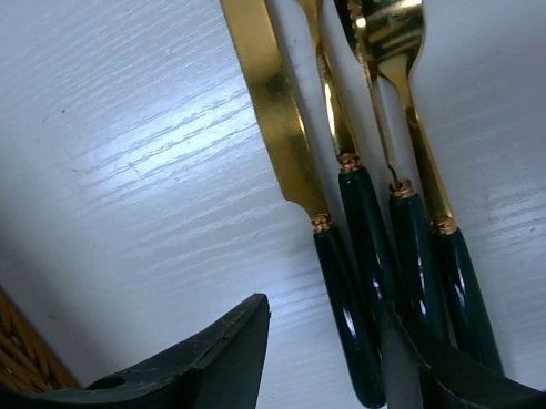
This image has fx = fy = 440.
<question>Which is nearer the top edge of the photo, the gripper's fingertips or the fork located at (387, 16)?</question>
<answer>the fork located at (387, 16)</answer>
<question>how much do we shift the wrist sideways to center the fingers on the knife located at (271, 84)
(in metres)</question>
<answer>0.016 metres left</answer>
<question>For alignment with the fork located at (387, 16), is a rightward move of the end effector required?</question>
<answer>yes</answer>
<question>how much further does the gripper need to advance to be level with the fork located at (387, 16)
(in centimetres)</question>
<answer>5.1 centimetres</answer>
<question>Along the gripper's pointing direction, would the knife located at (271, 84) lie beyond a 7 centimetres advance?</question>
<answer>no</answer>
